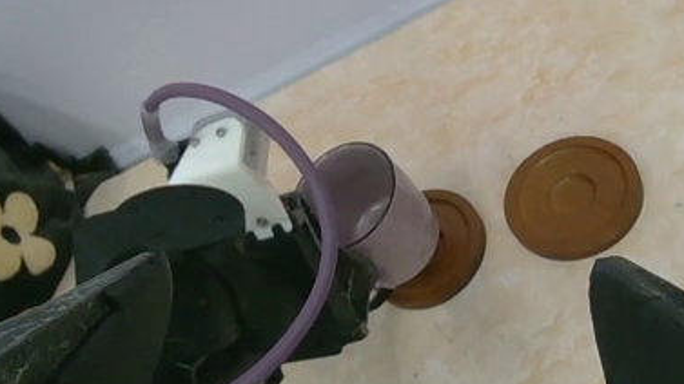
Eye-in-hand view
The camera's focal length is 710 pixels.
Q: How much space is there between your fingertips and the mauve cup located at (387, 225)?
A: That's about 13.6 in.
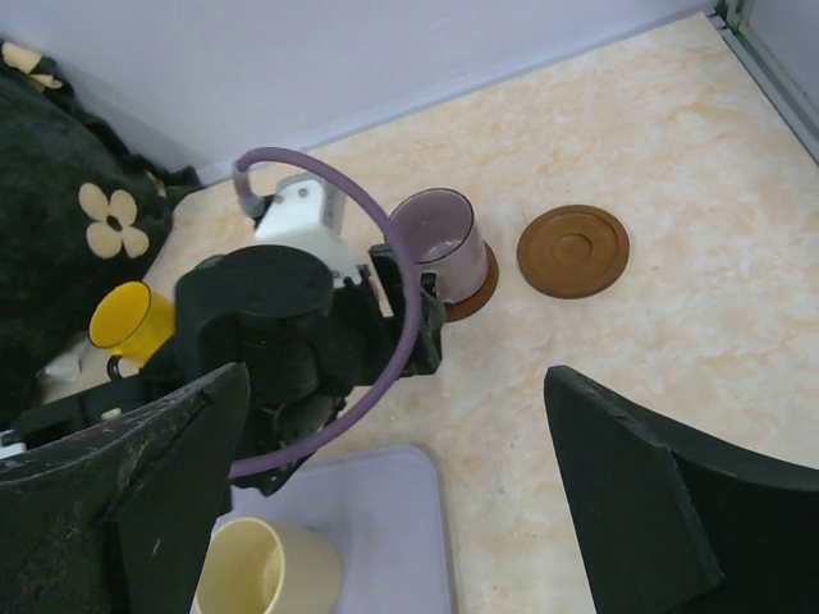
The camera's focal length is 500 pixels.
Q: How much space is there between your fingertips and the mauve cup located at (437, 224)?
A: That's about 15.5 in.
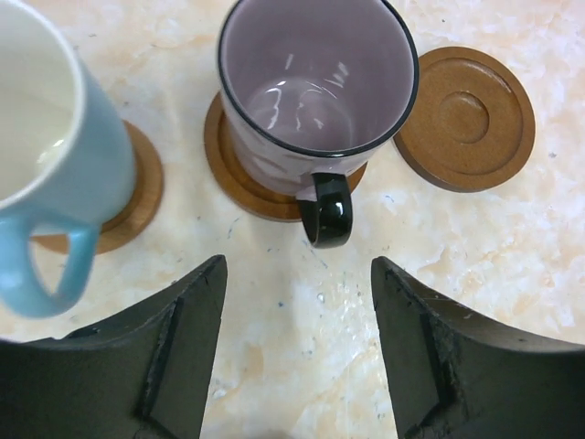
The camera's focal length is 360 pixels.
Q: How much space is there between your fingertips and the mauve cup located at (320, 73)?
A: That's about 4.9 in.
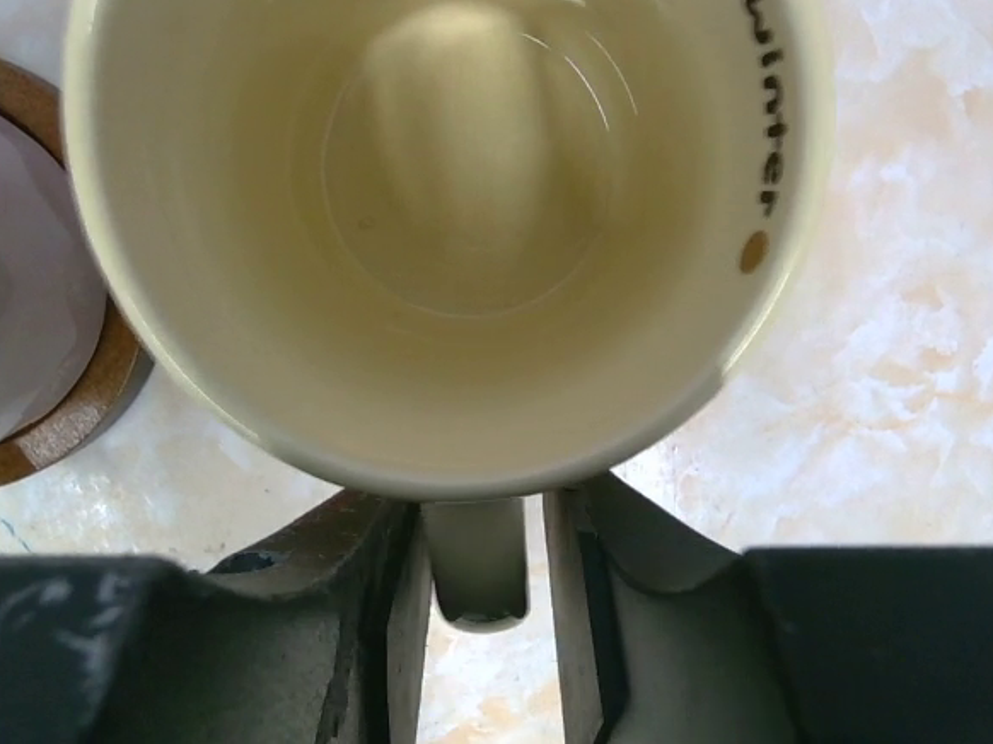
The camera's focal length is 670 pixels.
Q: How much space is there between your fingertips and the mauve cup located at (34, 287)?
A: That's about 3.8 in.
